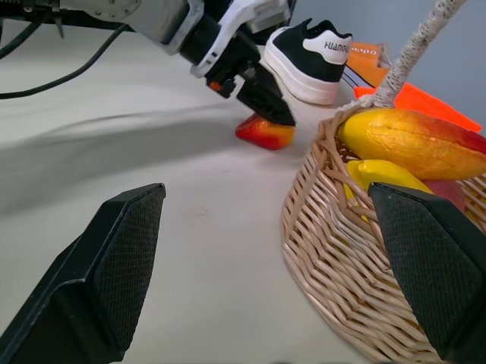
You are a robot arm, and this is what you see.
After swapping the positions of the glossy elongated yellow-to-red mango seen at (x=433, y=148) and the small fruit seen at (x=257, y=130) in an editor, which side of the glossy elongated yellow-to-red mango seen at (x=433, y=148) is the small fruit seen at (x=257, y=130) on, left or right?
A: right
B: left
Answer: A
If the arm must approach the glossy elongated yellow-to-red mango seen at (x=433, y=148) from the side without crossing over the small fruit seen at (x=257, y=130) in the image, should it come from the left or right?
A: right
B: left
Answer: A
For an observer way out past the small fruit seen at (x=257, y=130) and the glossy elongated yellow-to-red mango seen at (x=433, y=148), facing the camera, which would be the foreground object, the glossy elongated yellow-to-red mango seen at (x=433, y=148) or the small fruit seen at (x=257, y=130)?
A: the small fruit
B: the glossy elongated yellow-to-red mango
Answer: A
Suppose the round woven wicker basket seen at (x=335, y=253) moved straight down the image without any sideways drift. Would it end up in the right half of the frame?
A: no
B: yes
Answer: B
